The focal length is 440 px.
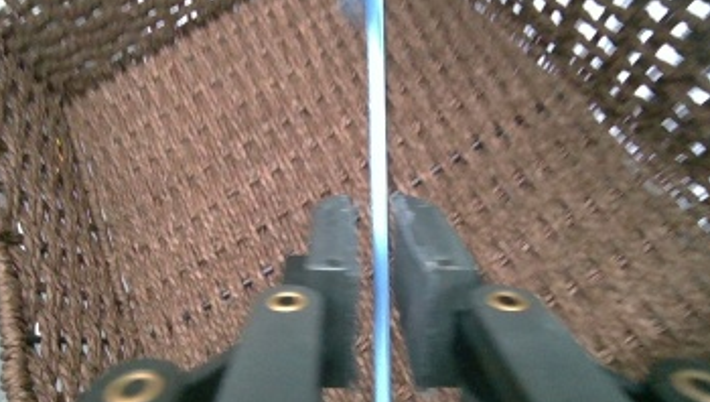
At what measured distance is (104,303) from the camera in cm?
20.9

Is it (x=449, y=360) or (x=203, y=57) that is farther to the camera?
(x=203, y=57)

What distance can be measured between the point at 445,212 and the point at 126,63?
233 millimetres

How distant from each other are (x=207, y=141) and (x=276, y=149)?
4.5cm

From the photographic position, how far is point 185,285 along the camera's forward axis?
8.66 inches

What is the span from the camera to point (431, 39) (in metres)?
0.253

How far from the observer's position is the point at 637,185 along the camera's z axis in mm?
201

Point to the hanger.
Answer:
(378,116)

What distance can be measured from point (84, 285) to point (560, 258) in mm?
219

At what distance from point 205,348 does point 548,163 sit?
0.184 m

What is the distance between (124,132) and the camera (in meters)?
0.267

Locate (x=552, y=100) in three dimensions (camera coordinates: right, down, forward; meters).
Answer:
(0.097, -0.050, 0.224)

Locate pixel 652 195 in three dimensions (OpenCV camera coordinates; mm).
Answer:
(128, -2, 198)

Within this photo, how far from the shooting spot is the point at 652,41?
0.575 feet

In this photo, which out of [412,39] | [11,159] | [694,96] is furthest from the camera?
[412,39]

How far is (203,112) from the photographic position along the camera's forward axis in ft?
0.861

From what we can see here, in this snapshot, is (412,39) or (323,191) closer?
(323,191)

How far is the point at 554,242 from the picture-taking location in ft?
0.648
